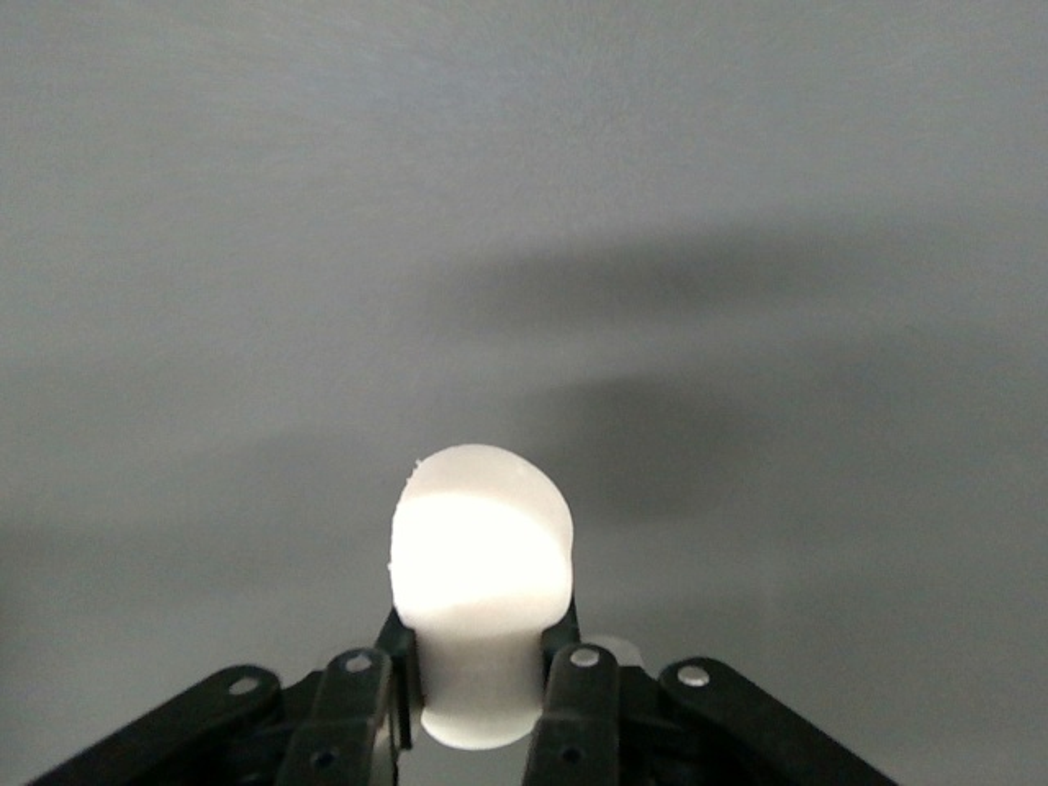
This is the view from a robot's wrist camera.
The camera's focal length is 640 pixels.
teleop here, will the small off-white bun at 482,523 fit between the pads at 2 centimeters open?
no
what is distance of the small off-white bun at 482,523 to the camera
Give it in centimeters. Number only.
12.7
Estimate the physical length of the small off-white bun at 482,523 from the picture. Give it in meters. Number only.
0.067
